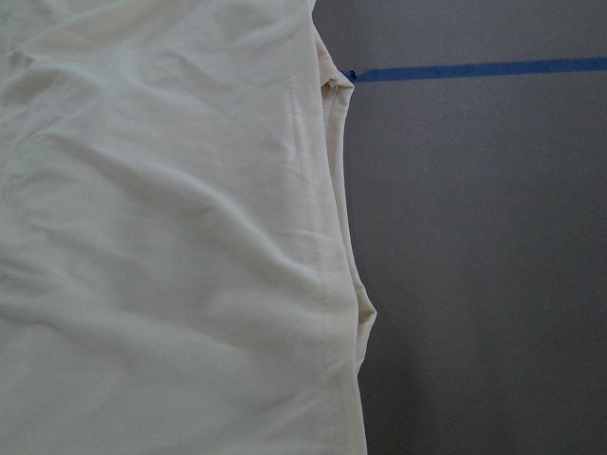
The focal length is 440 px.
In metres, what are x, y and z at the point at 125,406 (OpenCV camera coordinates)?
(-0.096, 0.096, 0.234)

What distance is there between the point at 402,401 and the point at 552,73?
228 mm

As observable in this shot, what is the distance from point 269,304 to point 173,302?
5.7cm

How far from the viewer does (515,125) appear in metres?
0.276

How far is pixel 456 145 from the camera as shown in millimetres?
274

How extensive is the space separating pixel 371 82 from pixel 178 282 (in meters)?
0.180

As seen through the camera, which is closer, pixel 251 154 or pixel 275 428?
pixel 275 428

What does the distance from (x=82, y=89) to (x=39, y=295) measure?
14.9cm

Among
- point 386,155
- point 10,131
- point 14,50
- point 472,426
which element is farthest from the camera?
point 14,50

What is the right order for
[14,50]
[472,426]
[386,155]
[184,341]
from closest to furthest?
[472,426] < [184,341] < [386,155] < [14,50]

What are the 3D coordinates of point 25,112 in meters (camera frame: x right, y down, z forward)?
(-0.202, -0.082, 0.315)

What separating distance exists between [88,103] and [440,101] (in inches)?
9.48

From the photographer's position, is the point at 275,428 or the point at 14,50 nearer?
the point at 275,428

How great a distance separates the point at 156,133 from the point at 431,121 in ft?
0.596

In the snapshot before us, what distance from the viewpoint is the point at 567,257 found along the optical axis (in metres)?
0.245

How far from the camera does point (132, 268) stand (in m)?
0.263

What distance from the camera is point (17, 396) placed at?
23.6 cm

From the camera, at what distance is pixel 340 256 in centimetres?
25.3

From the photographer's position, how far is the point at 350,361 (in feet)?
0.768

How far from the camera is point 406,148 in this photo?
0.908ft

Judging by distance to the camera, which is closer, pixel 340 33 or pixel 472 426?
pixel 472 426

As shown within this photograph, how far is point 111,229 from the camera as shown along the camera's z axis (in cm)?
27.4

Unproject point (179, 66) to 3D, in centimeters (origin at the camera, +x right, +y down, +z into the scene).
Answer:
(-9.0, -11.5, 31.6)
